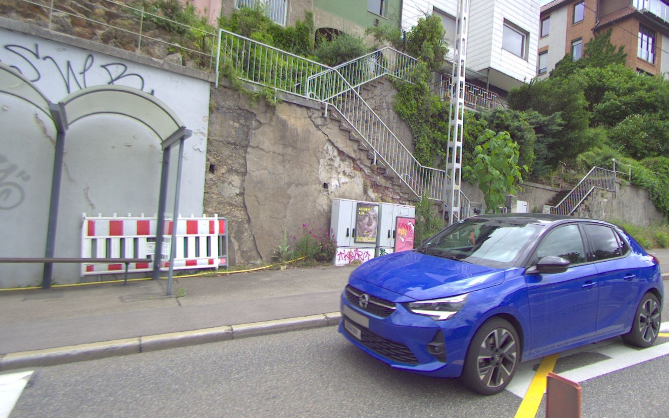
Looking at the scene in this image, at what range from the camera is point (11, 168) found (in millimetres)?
6232

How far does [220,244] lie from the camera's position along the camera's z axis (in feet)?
25.5

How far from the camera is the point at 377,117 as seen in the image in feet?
33.4

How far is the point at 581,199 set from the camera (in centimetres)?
1596

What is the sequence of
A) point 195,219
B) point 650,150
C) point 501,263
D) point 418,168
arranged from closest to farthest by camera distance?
point 501,263, point 195,219, point 418,168, point 650,150

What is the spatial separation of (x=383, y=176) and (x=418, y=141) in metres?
3.19

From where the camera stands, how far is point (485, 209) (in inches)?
520

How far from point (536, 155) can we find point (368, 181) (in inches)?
351

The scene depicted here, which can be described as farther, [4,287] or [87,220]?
[87,220]

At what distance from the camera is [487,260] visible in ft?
12.8

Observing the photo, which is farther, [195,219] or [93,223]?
[195,219]

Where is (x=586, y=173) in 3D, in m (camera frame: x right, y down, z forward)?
(12.23, -1.64, 18.68)

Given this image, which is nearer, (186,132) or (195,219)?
(186,132)

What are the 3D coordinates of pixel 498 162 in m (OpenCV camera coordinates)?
(4.90, -1.34, 11.63)

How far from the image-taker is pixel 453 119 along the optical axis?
36.0 ft

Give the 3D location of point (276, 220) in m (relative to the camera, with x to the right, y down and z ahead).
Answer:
(-1.23, 0.22, 8.53)

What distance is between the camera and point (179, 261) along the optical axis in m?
7.36

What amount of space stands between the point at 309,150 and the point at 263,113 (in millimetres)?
1302

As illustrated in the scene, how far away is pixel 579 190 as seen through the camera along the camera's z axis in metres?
16.4

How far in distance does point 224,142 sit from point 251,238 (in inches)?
76.8

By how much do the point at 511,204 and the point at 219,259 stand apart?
9.92 meters

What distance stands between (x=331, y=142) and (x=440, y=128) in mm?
5569

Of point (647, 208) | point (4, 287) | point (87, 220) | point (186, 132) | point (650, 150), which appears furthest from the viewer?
point (650, 150)
